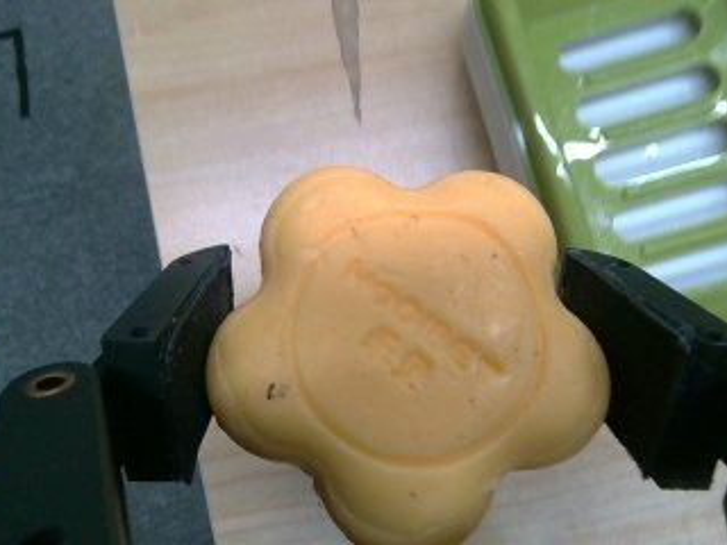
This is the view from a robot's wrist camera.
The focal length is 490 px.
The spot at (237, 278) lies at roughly 156 mm from the camera.
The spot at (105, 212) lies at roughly 831 mm from the camera.
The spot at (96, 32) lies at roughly 858 mm from the camera.
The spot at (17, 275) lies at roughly 832 mm from the camera.
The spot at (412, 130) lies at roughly 156 mm from the camera.
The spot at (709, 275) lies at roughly 141 mm from the camera.
